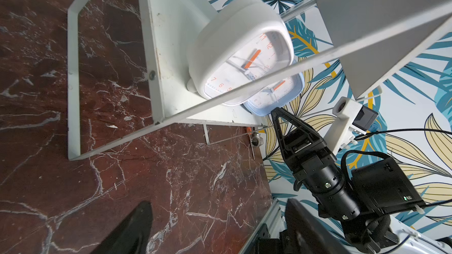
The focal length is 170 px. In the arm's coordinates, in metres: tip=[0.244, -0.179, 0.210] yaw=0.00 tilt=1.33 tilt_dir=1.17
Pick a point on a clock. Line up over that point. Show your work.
Clock: pixel (243, 41)
Going straight down, the gripper lands at: (60, 225)
Offset right in the picture ≈ -0.020 m (measured parallel to the ground, though from here the point appears right of the landing spot)
Offset up in the picture ≈ 0.094 m
Picture right, in the arm's axes = (cos(yaw), sin(yaw)) = (cos(0.00), sin(0.00)) = (1.000, 0.000)
Picture up, in the arm's axes = (-sin(yaw), cos(yaw)) = (0.000, 1.000)
Move = offset right * picture right + offset up * picture up = -0.020 * (1.000, 0.000) + 0.094 * (0.000, 1.000) = (-0.020, 0.094) m
Goal = tip + move = (0.244, -0.179) + (-0.020, 0.094) = (0.224, -0.085) m
Length of the move = sqrt((-0.020)^2 + 0.094^2) = 0.096 m
Lined up already (within 0.02 m)? 0.096 >= 0.02, so no
